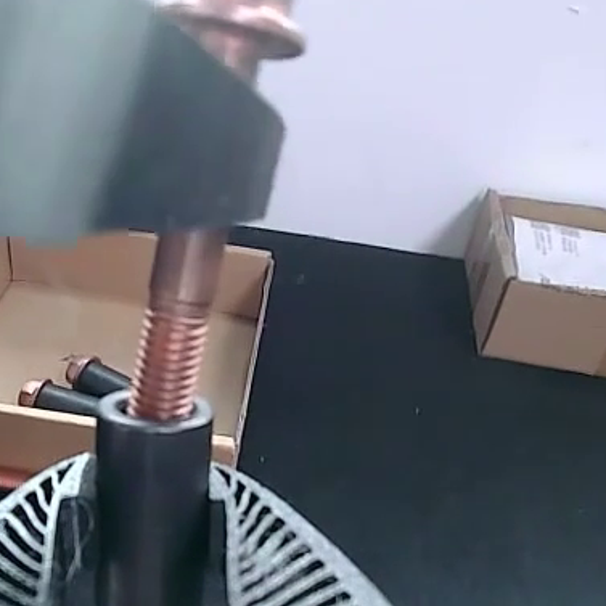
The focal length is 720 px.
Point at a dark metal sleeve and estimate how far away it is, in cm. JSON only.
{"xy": [153, 465], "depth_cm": 11.3}
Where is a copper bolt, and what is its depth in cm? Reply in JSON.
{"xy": [238, 18], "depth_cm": 9.2}
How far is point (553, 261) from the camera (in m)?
0.445
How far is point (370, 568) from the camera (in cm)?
29.3
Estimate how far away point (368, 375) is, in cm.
39.8
